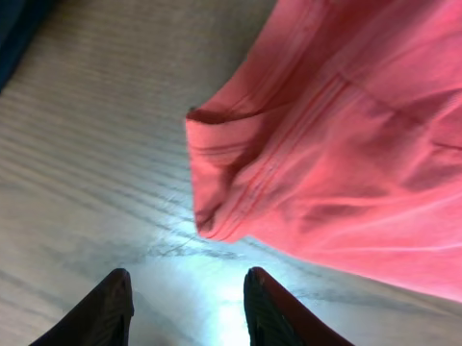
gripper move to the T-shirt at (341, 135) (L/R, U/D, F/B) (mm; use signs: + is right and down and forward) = 72, -24, 68
